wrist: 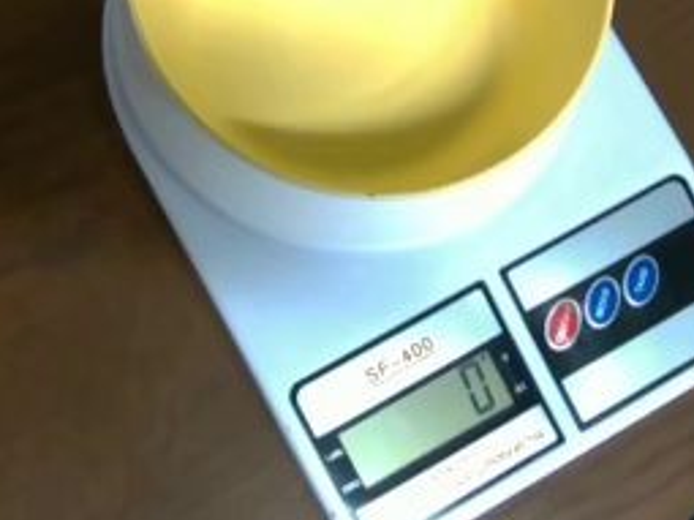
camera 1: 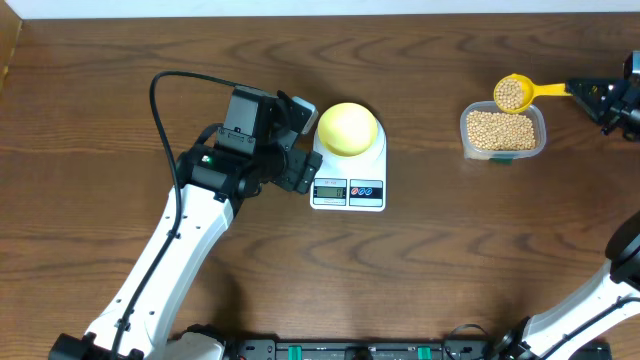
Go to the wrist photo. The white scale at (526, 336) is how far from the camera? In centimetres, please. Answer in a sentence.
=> The white scale at (526, 336) sits 27.0 cm from the camera.
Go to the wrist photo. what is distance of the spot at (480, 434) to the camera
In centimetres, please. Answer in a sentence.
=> The spot at (480, 434) is at a depth of 26.5 cm.
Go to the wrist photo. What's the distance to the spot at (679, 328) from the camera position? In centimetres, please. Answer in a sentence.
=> In camera coordinates, the spot at (679, 328) has a depth of 27.9 cm.
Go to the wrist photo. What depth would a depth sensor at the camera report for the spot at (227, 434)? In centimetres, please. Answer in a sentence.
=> The camera's distance to the spot at (227, 434) comes out to 27.2 cm.
